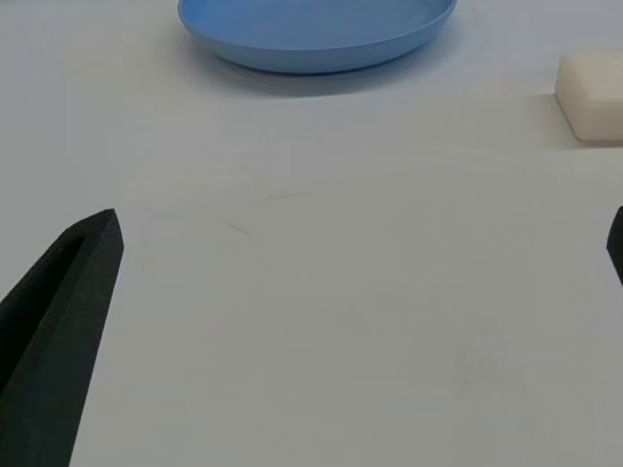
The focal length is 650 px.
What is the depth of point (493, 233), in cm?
30.1
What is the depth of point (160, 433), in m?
0.231
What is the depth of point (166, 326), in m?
0.270
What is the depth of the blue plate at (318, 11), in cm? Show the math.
Actual size ≈ 19.4 cm
Edges: (181, 17), (454, 5)
Size in the image = √((454 − 181)² + (17 − 5)²) = 273 px
Depth = focal length × actual size ÷ size in the image = 650 × 19.4 ÷ 273 = 46.2 cm
